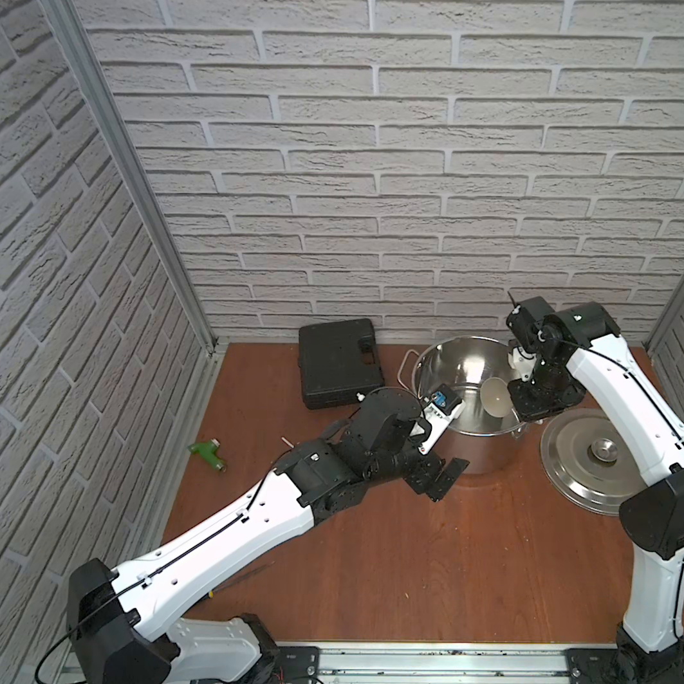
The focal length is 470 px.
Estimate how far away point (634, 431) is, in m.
0.54
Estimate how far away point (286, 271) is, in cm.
110.1
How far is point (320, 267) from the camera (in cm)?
109.3
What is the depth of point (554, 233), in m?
1.03
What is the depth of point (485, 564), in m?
0.87
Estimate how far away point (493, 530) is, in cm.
91.6
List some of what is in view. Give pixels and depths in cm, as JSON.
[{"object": "black plastic tool case", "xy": [329, 353], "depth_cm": 114.9}]
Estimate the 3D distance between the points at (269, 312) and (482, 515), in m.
0.73
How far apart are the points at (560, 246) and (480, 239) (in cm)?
18.1
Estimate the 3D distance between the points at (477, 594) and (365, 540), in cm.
23.0
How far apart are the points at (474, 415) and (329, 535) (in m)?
0.43
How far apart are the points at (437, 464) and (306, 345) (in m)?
0.66
